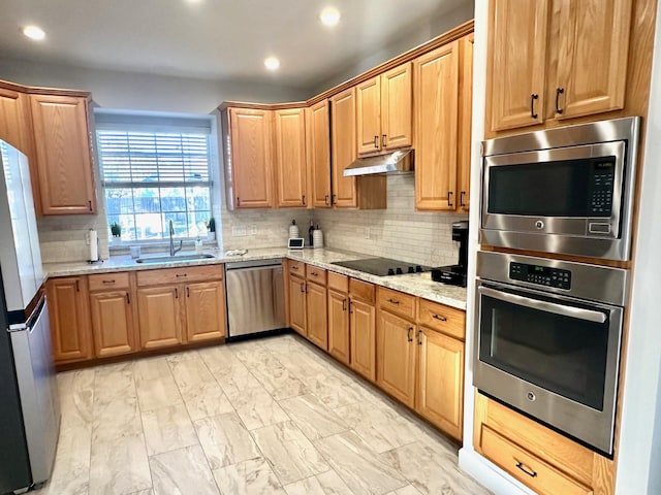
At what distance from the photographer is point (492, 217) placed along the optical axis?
1926 mm

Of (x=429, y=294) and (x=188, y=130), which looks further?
(x=188, y=130)

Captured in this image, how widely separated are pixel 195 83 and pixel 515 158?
3.65m

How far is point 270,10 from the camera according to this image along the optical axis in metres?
2.80

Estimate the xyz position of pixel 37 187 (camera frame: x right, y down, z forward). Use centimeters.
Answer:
(-253, -52, 356)

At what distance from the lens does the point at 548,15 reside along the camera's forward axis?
1623 millimetres

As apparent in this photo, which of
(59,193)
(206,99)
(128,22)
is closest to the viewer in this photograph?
(128,22)

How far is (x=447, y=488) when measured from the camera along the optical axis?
6.91ft

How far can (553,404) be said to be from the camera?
172cm

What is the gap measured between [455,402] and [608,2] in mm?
1946

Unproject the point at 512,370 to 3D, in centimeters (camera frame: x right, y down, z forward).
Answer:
(84, 57, 189)

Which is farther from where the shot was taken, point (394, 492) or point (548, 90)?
point (394, 492)

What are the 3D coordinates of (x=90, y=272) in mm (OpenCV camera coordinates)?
(-2076, 219, 3562)

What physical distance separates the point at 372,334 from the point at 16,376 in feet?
6.91

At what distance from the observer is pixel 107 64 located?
381 cm

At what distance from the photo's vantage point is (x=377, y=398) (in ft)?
9.96

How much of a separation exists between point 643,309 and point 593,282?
180 millimetres

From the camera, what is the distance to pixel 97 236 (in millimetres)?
4078

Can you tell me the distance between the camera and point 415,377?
2.60m

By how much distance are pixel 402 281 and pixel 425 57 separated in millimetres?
1476

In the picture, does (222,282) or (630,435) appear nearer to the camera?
(630,435)

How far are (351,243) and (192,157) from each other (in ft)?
6.88

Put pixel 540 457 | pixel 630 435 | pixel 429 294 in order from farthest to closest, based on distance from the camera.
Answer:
pixel 429 294 → pixel 540 457 → pixel 630 435
